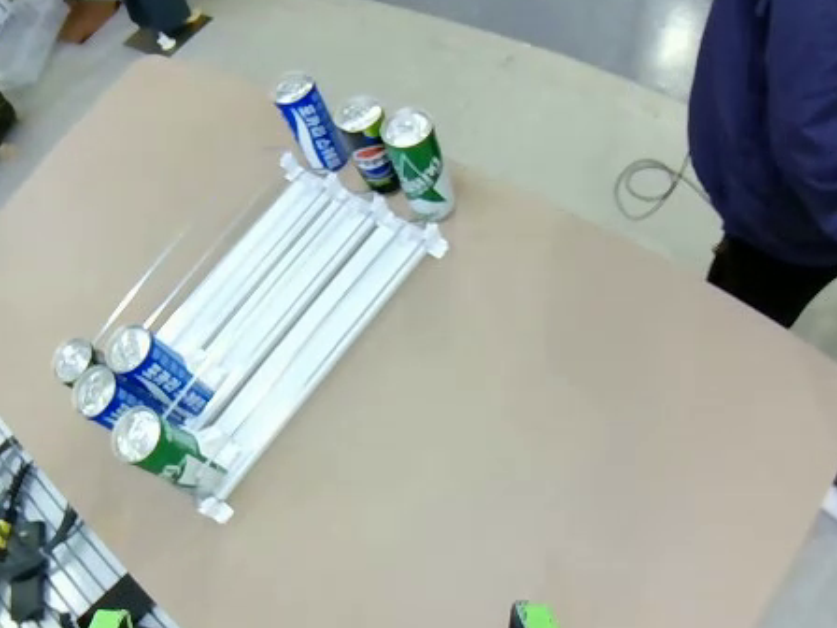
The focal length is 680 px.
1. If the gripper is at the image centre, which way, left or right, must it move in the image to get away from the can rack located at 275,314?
Right
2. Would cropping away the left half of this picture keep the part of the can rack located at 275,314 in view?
No
